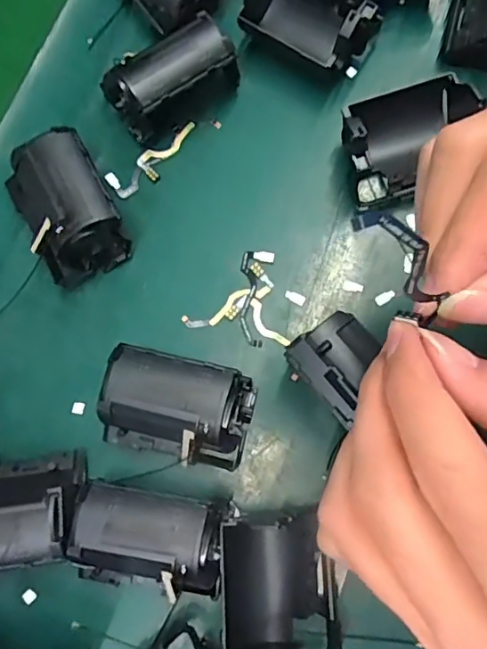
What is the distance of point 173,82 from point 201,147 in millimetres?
43

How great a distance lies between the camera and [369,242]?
295 millimetres

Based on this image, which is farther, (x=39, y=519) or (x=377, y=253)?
(x=377, y=253)

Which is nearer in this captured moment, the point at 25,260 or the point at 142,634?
the point at 142,634

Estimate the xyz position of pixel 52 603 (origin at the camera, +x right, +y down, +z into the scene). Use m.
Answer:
(-0.097, 0.142, 0.275)

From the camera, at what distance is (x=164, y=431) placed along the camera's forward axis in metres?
0.255

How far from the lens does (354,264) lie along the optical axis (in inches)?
11.57

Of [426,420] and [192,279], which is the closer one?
[426,420]

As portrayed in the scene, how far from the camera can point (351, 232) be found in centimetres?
29.7

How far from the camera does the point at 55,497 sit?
0.248 metres

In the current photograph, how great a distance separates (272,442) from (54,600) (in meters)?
0.137

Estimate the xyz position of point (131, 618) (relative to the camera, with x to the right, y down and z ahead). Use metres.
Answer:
(-0.057, 0.150, 0.274)

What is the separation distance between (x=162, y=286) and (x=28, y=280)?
0.076 metres

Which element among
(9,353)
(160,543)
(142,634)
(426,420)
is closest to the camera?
(426,420)

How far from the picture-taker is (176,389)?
24.9 cm

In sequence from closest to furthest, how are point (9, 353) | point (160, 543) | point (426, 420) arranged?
1. point (426, 420)
2. point (160, 543)
3. point (9, 353)

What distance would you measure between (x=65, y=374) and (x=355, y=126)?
0.669 feet

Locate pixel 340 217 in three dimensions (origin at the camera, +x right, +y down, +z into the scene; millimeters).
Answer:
(55, -61, 299)

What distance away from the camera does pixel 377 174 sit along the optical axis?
0.302 m

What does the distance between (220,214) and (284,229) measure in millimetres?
38

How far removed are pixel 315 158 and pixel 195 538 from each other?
21.7 centimetres

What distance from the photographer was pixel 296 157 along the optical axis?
1.025ft

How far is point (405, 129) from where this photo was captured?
0.294m
